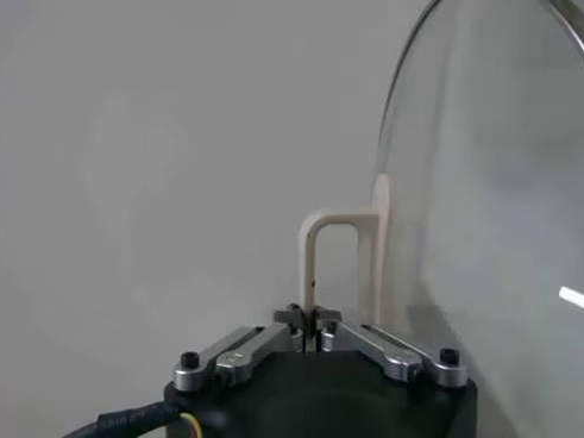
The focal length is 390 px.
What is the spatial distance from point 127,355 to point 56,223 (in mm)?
262

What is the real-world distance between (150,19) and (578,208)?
1.781 ft

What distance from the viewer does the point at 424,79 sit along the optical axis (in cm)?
53.6

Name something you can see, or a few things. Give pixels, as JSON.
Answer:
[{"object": "glass lid", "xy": [522, 214]}]

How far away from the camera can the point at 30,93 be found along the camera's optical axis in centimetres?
56.2

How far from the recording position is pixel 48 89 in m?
0.561

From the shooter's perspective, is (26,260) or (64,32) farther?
(26,260)

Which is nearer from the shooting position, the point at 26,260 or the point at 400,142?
the point at 400,142

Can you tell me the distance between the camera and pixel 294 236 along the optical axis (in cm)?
61.3

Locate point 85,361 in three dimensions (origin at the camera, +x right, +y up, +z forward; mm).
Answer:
(-378, -259, 701)

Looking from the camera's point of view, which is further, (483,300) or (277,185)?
(277,185)

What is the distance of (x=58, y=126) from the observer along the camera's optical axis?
58.0 cm

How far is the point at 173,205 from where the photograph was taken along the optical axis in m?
0.609

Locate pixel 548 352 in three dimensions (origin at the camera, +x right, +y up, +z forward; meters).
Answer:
(0.178, -0.093, 0.269)

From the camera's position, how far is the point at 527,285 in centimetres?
29.9

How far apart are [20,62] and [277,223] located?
0.435m

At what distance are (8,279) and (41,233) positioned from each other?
0.360ft

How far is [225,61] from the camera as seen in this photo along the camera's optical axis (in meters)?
0.546
